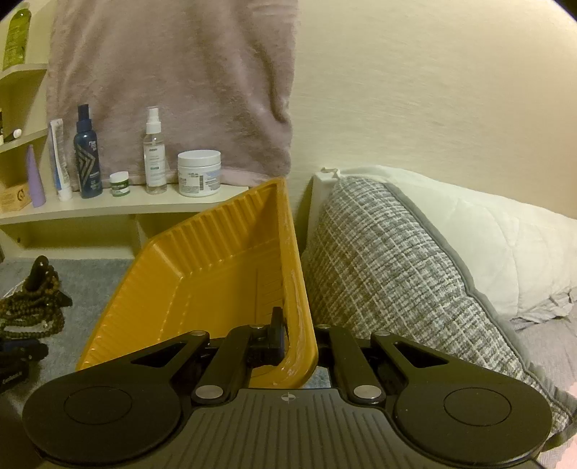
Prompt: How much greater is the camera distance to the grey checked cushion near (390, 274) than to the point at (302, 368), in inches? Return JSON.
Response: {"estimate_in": 5.9}

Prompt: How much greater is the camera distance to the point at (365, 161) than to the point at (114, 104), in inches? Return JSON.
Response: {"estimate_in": 6.7}

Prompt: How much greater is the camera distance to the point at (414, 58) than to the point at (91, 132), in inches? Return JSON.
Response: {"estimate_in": 2.9}

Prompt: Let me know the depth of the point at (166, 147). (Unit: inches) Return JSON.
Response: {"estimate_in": 14.2}

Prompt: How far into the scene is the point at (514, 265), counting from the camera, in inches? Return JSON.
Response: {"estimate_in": 15.6}

